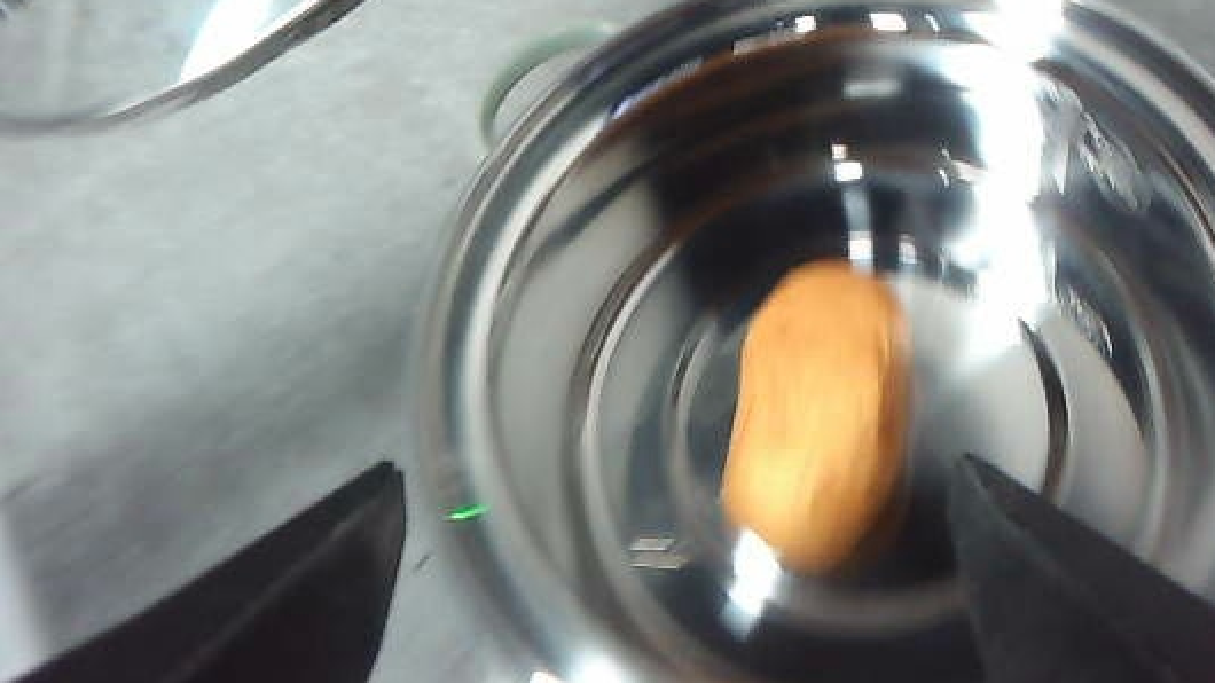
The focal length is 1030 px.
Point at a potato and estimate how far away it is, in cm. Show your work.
Position in the image: (812, 464)
Endpoints: (798, 569), (842, 262)
Size in the image = sqrt((842 - 798)^2 + (569 - 262)^2) = 310 px
Real size ≈ 9.3 cm
Distance = focal length * real size / size in the image = 1030 * 9.3 / 310 = 30.9 cm
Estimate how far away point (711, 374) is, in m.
0.38
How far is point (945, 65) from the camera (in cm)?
33.0
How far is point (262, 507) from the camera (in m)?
0.45
